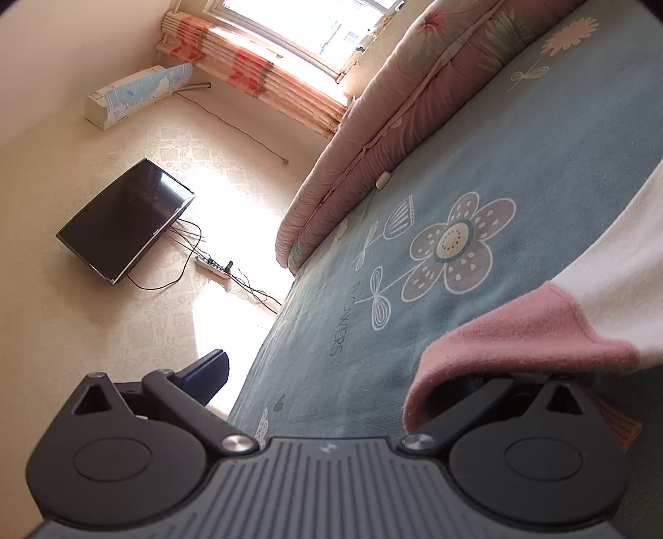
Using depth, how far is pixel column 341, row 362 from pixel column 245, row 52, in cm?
about 240.4 cm

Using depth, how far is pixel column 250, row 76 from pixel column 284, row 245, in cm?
about 173.0 cm

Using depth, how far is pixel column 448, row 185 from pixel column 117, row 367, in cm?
about 140.1 cm

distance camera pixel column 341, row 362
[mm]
about 408 mm

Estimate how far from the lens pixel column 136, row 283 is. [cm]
about 130.4 cm

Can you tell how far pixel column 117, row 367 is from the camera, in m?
about 1.092 m

